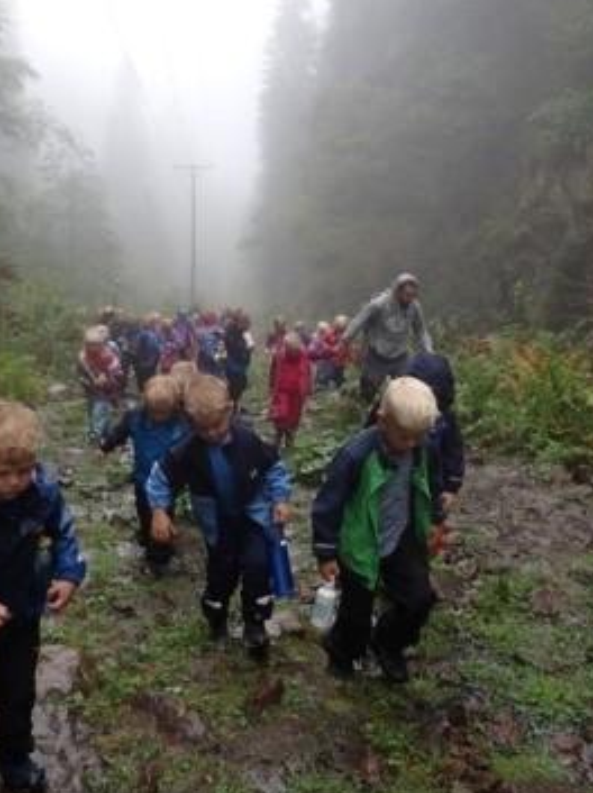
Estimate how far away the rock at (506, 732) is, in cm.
514.1
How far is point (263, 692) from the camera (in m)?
5.273
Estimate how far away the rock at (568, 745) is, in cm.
502.7
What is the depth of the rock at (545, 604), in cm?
690.0
